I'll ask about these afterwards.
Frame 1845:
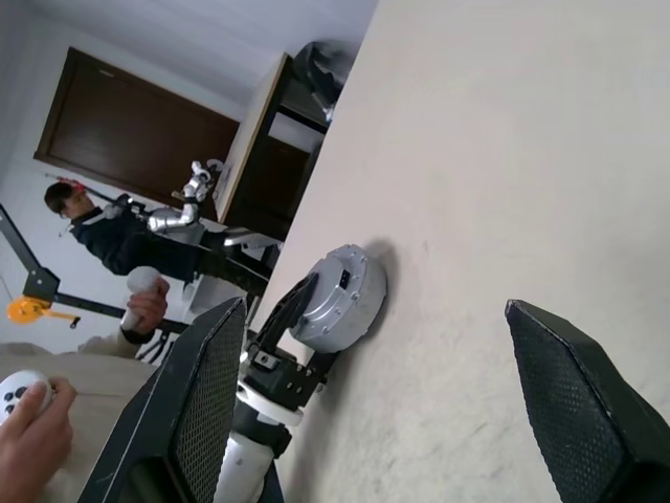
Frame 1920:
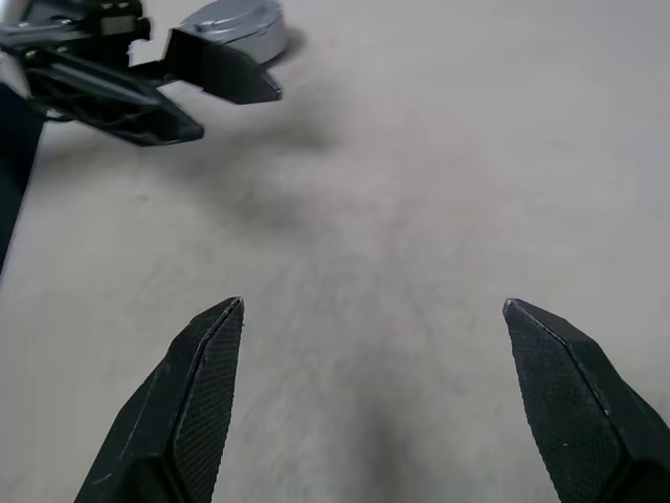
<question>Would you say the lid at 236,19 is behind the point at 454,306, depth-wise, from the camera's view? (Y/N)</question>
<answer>Y</answer>
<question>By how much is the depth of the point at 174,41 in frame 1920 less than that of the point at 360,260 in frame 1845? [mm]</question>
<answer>123 millimeters</answer>
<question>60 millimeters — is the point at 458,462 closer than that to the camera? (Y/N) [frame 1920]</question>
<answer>N</answer>
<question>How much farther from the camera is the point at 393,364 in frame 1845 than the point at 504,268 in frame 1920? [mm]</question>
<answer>97 millimeters</answer>
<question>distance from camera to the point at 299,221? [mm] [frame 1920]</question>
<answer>221 millimeters</answer>
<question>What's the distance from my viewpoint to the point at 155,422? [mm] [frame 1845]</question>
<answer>63 millimeters</answer>
